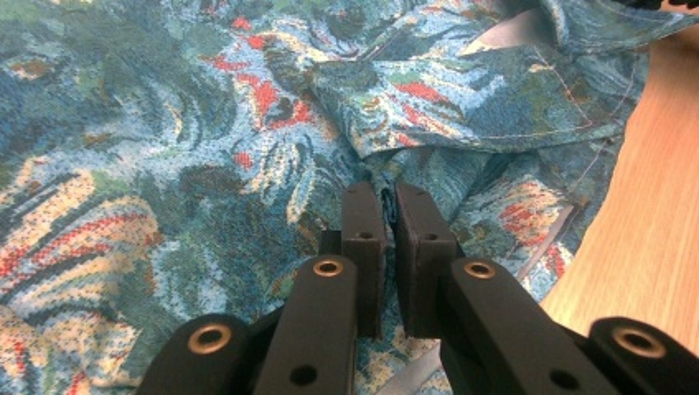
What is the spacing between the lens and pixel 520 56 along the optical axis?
118 mm

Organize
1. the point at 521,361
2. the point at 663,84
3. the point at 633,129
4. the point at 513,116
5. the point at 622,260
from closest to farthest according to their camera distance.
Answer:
1. the point at 521,361
2. the point at 513,116
3. the point at 622,260
4. the point at 633,129
5. the point at 663,84

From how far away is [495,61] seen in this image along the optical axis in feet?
0.374

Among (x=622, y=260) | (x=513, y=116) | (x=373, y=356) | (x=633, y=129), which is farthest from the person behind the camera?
(x=633, y=129)

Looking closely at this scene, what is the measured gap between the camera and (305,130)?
106mm

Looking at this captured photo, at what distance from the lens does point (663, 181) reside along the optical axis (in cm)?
15.5

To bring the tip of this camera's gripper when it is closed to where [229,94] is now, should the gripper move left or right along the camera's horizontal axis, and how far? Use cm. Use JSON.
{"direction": "left", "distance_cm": 4.7}

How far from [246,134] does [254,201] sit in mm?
23

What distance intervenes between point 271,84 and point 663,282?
154 millimetres

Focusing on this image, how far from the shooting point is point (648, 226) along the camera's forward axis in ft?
0.457

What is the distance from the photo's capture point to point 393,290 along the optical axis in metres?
0.084

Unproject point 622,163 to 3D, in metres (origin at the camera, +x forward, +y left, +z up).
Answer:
(0.156, -0.120, 0.015)

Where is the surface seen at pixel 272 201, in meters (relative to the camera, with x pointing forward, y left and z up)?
(0.094, 0.020, -0.001)

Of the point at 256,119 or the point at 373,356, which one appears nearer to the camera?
the point at 373,356

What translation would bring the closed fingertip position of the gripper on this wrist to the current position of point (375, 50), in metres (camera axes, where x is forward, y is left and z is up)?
(0.025, -0.001, 0.065)

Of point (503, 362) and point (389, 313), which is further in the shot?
point (389, 313)

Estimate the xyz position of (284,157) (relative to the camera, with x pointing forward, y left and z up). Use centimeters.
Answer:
(10.1, 1.8, 1.1)

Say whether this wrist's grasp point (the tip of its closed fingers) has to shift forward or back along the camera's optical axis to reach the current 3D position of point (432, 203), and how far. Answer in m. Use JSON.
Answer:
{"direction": "back", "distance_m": 0.029}

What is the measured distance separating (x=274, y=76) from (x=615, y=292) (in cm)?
13.7

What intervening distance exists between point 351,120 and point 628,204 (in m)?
0.124

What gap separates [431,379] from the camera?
0.079 meters

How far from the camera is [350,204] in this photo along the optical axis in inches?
3.37

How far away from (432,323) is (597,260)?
0.087 meters

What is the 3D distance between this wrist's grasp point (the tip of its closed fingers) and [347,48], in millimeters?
72

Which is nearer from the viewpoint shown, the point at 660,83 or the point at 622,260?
the point at 622,260

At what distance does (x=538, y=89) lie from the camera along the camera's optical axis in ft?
0.361

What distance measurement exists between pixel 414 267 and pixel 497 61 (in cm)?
7.9
